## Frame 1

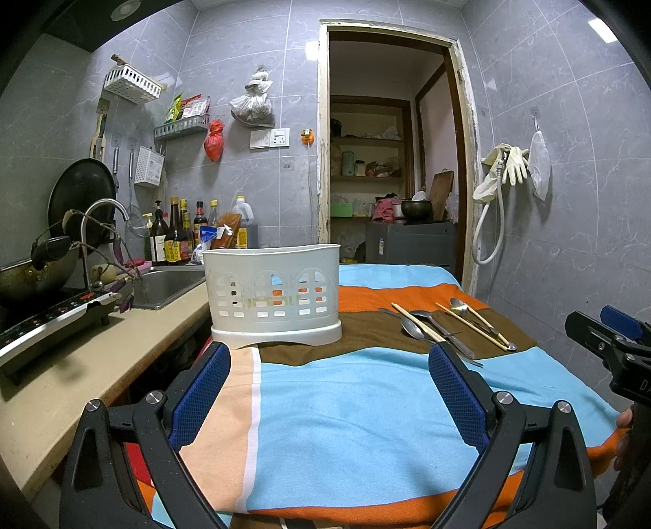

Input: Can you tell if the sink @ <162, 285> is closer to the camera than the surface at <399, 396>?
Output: nope
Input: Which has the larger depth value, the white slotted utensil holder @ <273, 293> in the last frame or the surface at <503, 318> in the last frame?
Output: surface at <503, 318> in the last frame
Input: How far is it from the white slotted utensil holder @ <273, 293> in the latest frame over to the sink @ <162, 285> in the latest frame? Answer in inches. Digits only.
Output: 28.5
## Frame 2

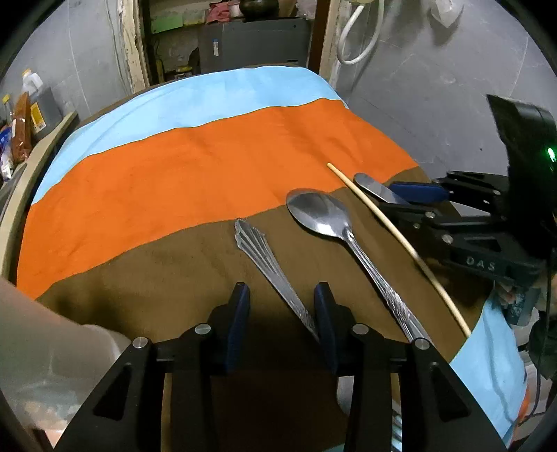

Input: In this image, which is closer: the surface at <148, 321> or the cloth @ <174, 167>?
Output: surface at <148, 321>
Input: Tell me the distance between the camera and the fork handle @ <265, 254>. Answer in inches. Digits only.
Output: 5.2
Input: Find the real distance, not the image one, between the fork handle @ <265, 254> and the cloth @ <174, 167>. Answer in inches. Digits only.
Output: 4.8
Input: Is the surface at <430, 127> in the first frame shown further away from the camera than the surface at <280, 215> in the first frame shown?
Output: yep
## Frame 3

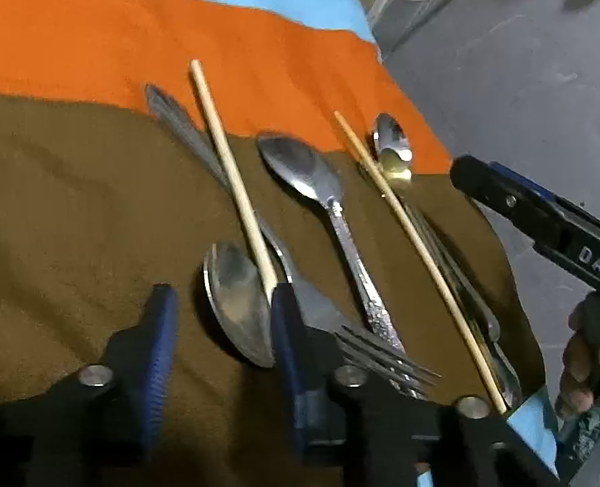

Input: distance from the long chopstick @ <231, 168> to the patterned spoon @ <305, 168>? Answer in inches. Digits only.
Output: 1.5
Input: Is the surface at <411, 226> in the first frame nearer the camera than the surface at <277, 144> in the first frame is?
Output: nope
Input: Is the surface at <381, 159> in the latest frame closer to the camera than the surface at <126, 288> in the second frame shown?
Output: nope
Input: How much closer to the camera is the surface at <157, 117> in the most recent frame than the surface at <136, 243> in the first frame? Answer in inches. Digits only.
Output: 24.8
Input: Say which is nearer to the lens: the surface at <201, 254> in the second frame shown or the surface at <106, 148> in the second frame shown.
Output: surface at <201, 254> in the second frame shown
